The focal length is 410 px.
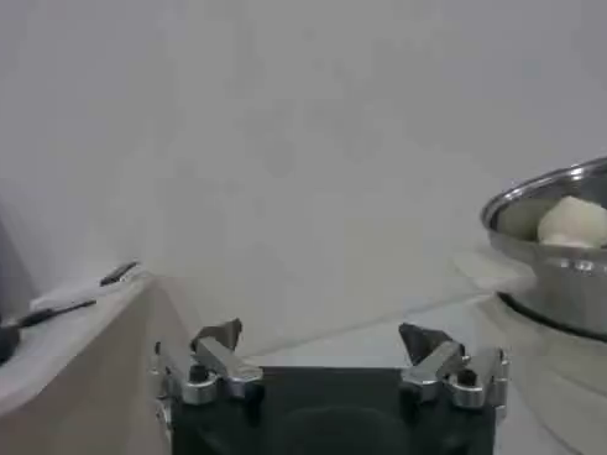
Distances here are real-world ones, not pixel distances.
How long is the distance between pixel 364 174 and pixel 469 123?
189mm

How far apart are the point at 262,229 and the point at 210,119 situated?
0.677 feet

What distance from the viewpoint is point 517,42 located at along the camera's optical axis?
0.635 meters

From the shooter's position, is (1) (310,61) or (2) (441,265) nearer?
(1) (310,61)

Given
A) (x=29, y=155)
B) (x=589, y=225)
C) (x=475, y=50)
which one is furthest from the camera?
(x=29, y=155)

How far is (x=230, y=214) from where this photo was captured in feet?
2.355

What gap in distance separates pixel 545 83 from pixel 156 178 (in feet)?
2.168

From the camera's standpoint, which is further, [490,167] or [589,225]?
[490,167]

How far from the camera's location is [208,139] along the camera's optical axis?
2.266 ft

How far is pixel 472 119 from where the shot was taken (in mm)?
664

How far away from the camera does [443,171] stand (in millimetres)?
685

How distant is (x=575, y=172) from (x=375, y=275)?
0.349 m

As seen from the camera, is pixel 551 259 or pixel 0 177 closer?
pixel 551 259

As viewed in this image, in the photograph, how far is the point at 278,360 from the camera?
0.731 meters

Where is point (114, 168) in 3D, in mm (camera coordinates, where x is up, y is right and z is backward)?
(103, -330, -708)

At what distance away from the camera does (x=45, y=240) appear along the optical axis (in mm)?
741

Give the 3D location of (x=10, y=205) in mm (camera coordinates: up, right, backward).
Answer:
(39, -530, -729)

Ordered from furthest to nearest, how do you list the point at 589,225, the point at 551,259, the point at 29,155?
the point at 29,155 > the point at 589,225 > the point at 551,259

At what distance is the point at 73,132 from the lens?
0.697m

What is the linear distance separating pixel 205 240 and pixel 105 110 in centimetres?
27.7

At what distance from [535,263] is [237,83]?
1.719 ft

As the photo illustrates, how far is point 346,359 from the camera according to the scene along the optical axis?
66.4 centimetres

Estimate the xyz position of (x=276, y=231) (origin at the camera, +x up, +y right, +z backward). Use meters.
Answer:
(-0.008, -0.048, -0.721)
